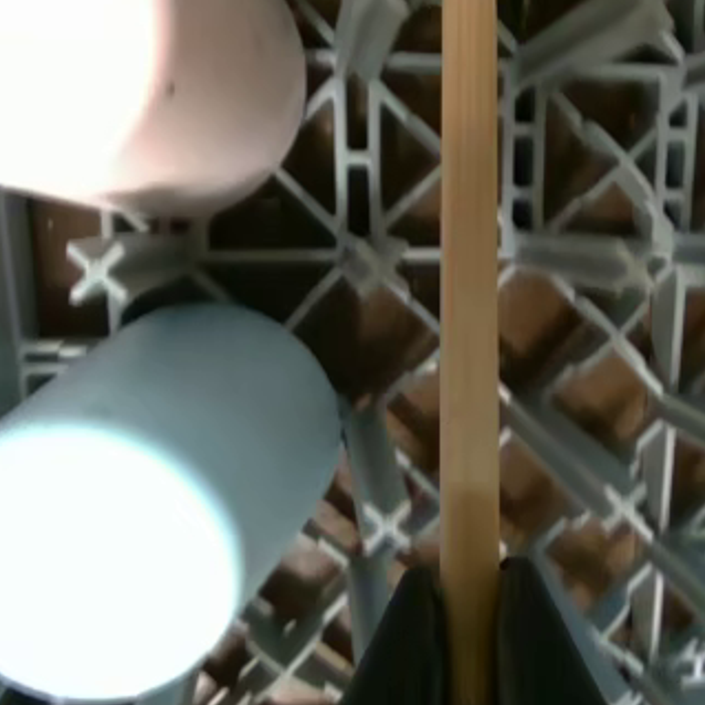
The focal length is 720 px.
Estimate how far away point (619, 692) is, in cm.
26.4
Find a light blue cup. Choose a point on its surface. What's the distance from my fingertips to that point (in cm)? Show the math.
Where the fingertips would meet: at (449, 626), depth ≈ 9.5 cm
Light blue cup: at (127, 507), depth ≈ 12.4 cm
Forward = object depth - fingertip depth = 12.4 - 9.5 = 2.9 cm
Right of the fingertips ≈ -5.6 cm
Down from the fingertips ≈ -1.0 cm
Distance = √(forward² + right² + down²) = √(2.9² + (-5.6)² + (-1.0)²) = 6.4 cm
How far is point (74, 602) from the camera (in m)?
0.127
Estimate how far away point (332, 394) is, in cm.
20.6
